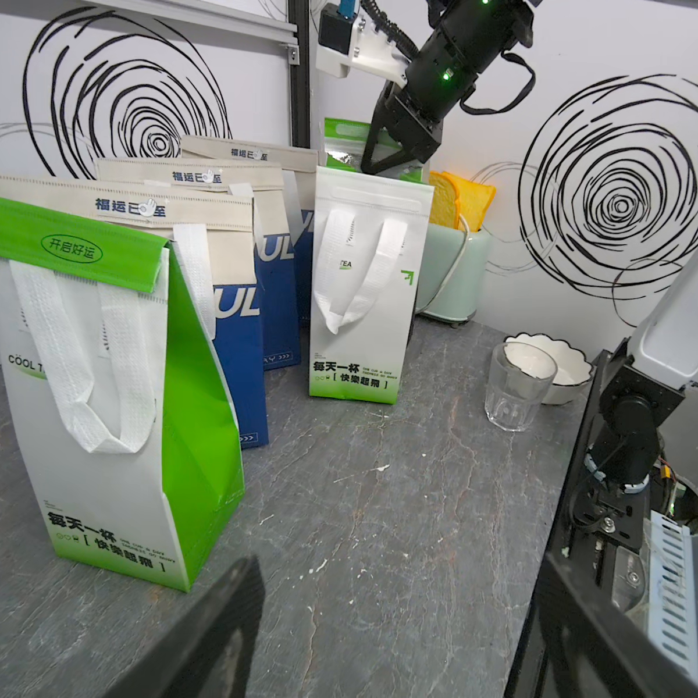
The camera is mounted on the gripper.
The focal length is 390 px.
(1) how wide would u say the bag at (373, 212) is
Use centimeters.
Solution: Roughly 11.9 centimeters.
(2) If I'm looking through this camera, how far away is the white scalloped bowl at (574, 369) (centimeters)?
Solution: About 59.2 centimeters.
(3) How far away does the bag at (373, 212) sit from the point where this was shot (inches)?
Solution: Looks like 16.7 inches.
